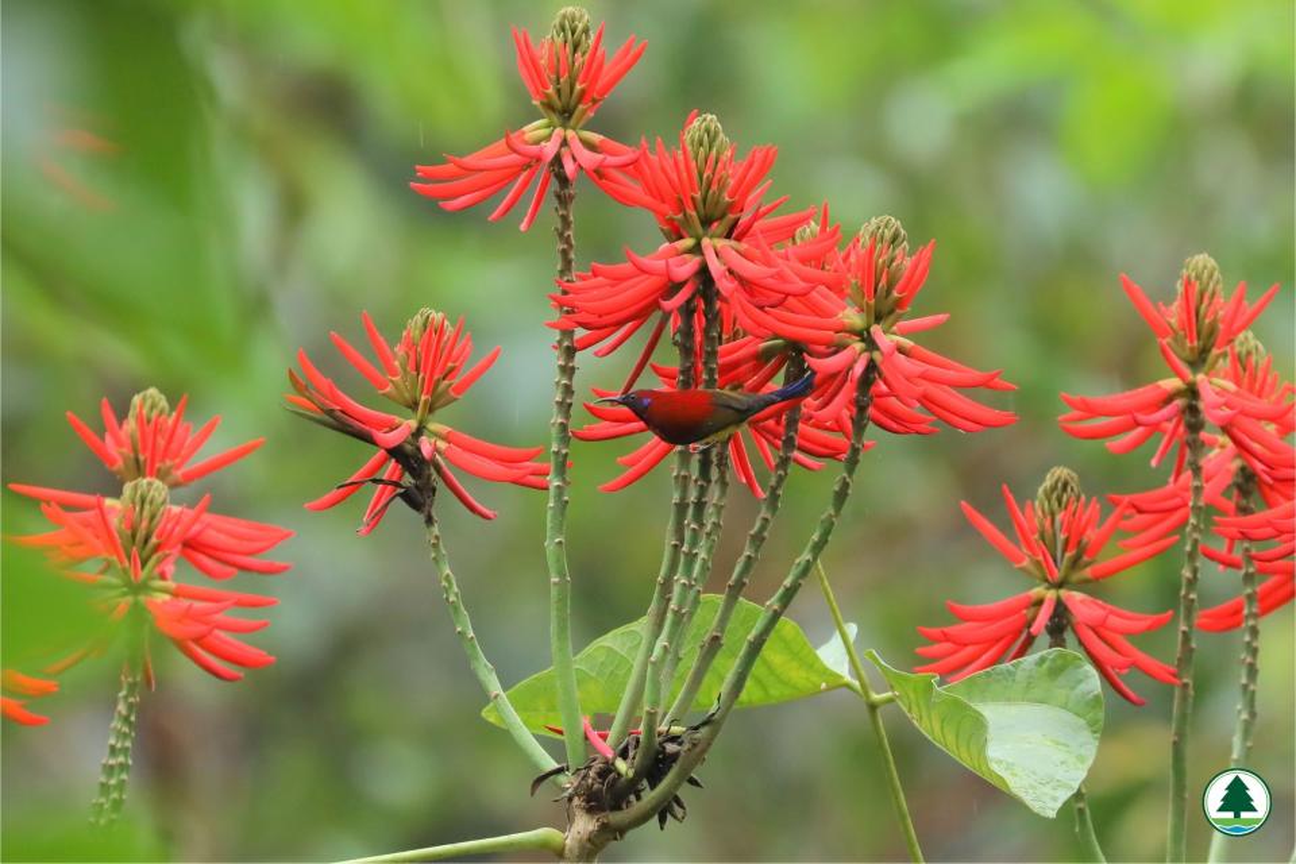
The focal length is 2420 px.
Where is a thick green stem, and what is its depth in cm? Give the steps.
Position in the image: (560, 494)
Edge pixels: (556, 162), (569, 766)
Size in pixels = √((569 − 556)² + (766 − 162)²) = 604 px
Actual size ≈ 32.0 cm
Distance = focal length × actual size ÷ size in pixels = 2420 × 32.0 ÷ 604 = 128.2 cm
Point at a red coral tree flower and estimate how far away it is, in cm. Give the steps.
Position in the image: (695, 247)
Edge pixels: (577, 342), (776, 153)
Size in pixels = √((776 − 577)² + (342 − 153)²) = 274 px
Actual size ≈ 14.3 cm
Distance = focal length × actual size ÷ size in pixels = 2420 × 14.3 ÷ 274 = 126.3 cm
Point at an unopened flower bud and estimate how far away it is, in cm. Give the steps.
Position in the image: (1198, 311)
Edge pixels: (1194, 367), (1203, 253)
Size in pixels = √((1203 − 1194)² + (367 − 253)²) = 114 px
Actual size ≈ 6.8 cm
Distance = focal length × actual size ÷ size in pixels = 2420 × 6.8 ÷ 114 = 144.4 cm
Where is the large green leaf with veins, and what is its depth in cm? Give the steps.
Position in the image: (623, 645)
Edge pixels: (482, 710), (841, 651)
Size in pixels = √((841 − 482)² + (710 − 651)²) = 364 px
Actual size ≈ 20.8 cm
Distance = focal length × actual size ÷ size in pixels = 2420 × 20.8 ÷ 364 = 138.3 cm
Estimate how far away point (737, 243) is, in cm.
125.5
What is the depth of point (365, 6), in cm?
78.1
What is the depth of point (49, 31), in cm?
71.6
